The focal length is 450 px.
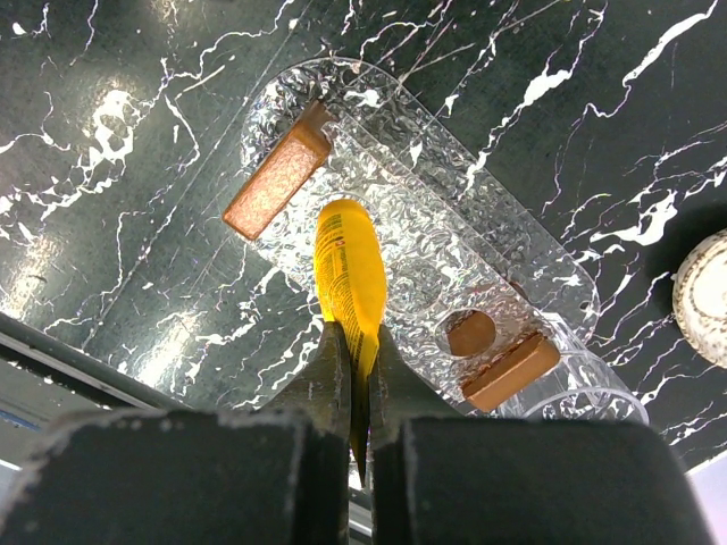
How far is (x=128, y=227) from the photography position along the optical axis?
0.295 m

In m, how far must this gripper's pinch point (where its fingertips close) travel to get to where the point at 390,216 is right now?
0.084

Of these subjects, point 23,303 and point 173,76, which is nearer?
point 173,76

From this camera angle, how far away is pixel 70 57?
0.244 meters

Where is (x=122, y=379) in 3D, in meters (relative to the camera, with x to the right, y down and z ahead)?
(-0.204, 0.085, 0.366)

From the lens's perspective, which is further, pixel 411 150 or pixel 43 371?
pixel 43 371

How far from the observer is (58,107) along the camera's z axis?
0.257m

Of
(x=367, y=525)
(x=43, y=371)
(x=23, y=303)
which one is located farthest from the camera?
(x=367, y=525)

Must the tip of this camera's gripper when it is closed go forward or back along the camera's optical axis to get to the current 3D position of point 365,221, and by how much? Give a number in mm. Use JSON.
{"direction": "forward", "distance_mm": 27}

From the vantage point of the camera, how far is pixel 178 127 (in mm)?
263

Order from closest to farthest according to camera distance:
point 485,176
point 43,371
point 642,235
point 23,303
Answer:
point 485,176
point 642,235
point 23,303
point 43,371

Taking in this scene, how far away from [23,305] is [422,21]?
33.7 centimetres

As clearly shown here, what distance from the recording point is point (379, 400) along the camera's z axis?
0.085 meters

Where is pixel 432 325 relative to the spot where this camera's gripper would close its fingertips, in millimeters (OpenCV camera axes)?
(38, 8, 103)

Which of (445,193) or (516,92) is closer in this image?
(516,92)

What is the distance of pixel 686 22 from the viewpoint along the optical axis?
9.40 inches

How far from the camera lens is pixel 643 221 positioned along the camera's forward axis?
29.7cm

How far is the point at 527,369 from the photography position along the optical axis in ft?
0.821

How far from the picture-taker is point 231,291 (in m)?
0.321

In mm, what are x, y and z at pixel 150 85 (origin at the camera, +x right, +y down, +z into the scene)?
(-124, -109, 252)

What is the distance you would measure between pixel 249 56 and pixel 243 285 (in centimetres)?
15.0

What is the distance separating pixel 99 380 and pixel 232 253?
17.8 cm

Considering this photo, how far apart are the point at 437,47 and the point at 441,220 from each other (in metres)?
0.103

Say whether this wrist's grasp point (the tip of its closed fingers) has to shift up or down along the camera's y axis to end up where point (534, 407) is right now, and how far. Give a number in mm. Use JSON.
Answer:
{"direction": "down", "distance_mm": 55}

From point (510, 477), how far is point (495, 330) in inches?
9.10

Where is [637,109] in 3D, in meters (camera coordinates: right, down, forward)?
(0.160, -0.100, 0.261)

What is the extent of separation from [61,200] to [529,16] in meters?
0.303
